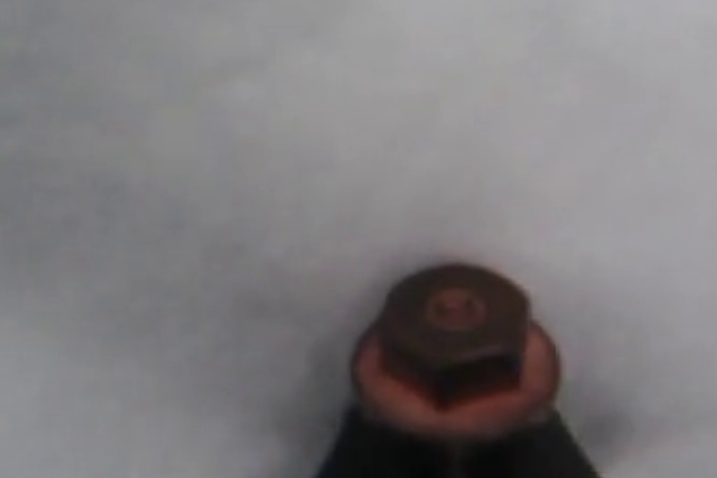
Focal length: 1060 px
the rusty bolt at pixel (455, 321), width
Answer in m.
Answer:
around 0.014 m
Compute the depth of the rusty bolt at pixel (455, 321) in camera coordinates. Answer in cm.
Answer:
around 10.3 cm
